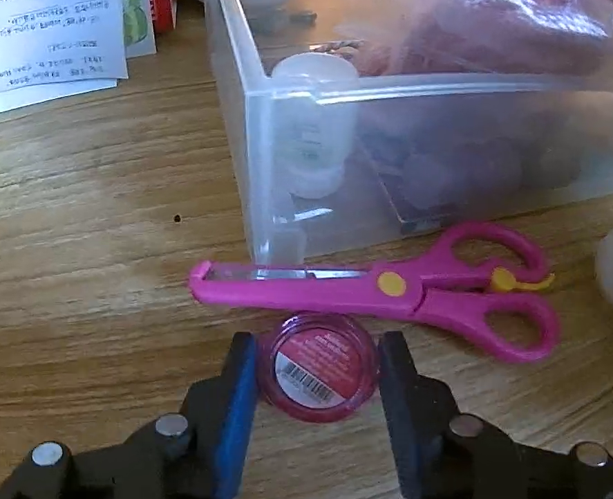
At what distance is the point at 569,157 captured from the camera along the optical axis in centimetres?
14.1

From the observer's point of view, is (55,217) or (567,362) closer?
(567,362)

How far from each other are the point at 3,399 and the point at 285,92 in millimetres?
133

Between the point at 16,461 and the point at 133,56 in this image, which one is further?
the point at 133,56

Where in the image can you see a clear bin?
[459, 138]

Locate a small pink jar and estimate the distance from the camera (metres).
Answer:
(318, 378), 0.118 metres

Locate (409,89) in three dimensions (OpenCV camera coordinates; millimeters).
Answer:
(24, -37, 92)

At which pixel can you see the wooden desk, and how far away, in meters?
[43, 276], 0.140 meters

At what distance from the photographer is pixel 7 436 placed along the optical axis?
104mm

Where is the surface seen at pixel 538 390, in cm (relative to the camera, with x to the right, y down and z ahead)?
(7.9, 4.9, 12.5)

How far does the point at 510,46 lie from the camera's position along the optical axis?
9.1cm

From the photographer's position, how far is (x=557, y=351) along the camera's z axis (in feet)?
0.439

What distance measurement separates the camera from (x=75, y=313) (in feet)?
0.436

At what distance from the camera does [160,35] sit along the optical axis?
0.808ft

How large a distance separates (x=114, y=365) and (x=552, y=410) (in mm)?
147

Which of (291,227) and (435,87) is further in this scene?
(291,227)

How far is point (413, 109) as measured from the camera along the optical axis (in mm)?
98

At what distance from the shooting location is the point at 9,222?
0.501ft

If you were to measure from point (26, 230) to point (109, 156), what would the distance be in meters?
0.051

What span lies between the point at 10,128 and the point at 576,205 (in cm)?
30.2
